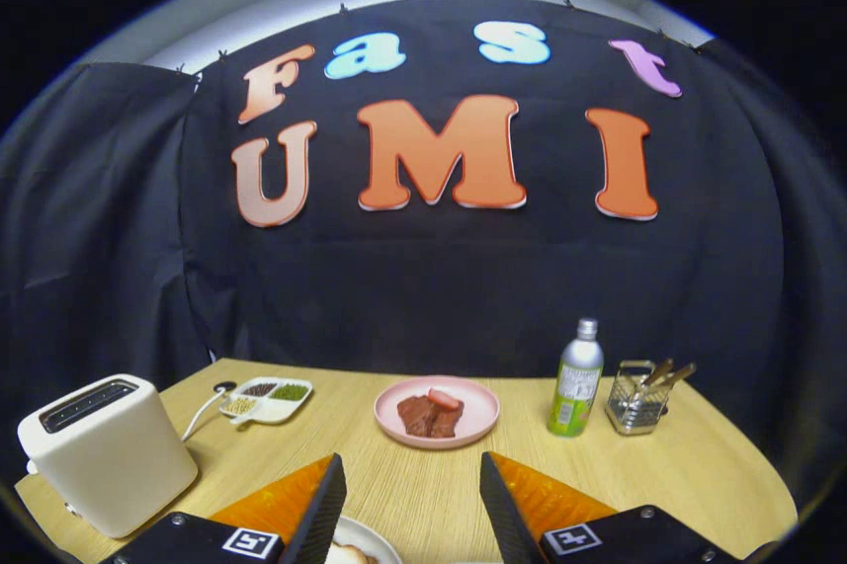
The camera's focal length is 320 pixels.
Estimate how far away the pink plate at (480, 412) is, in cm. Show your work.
True size ≈ 20.6 cm
Opposite edges: (375, 412), (498, 412)
Apparent size = 498 − 375 = 123 px
Depth = focal length × true size / apparent size = 320 × 20.6 / 123 = 53.6 cm
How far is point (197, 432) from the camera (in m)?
0.46
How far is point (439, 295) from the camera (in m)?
0.73
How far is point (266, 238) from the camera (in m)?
0.83
